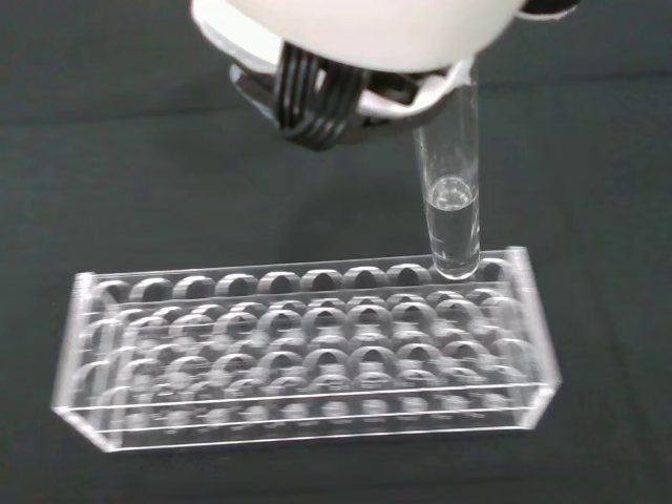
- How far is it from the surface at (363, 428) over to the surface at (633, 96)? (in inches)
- 13.7 inches
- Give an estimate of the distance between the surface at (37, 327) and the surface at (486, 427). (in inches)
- 11.7 inches
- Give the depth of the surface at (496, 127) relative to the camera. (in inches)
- 19.9 inches
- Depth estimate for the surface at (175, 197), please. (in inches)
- 19.0 inches
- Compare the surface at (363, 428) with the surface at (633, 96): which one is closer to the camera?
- the surface at (363, 428)
